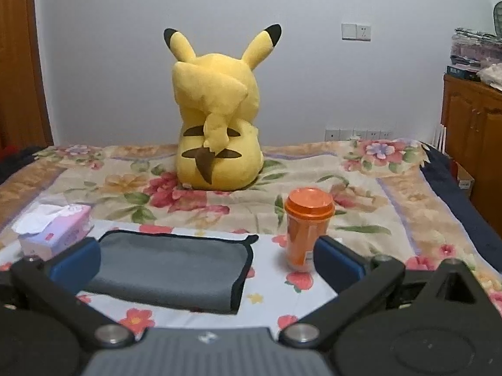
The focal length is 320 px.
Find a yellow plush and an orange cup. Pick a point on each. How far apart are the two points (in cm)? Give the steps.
Yellow plush: at (215, 89), depth ≈ 78.0 cm
Orange cup: at (310, 208), depth ≈ 47.9 cm
Offset in the image plane ≈ 29.0 cm
Depth offset = 78.0 − 47.9 = 30.1 cm
Straight-line distance = √(offset in the image plane² + depth offset²) = √(29.0² + 30.1²) = 41.8 cm
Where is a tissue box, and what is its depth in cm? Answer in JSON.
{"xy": [63, 232], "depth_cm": 57.9}
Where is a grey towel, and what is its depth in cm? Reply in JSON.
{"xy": [162, 269], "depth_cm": 53.5}
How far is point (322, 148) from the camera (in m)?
1.060
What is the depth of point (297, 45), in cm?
166.7
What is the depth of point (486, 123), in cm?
113.1
